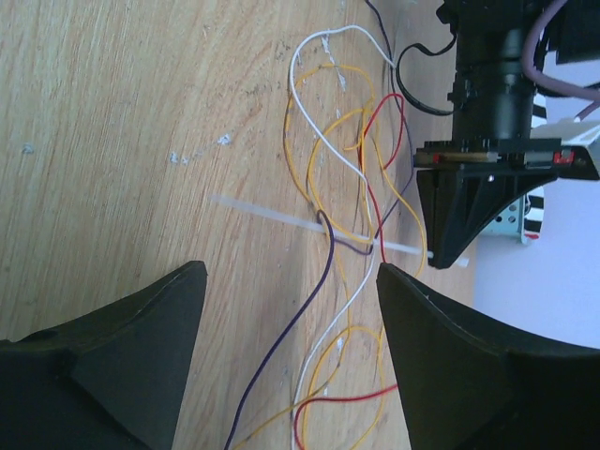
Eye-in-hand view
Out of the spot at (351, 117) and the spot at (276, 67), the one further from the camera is the spot at (351, 117).
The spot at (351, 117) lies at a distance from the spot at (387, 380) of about 24 cm.
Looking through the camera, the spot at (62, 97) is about 12 cm away.
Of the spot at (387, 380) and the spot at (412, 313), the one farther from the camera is the spot at (387, 380).
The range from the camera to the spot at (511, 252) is 64 cm.
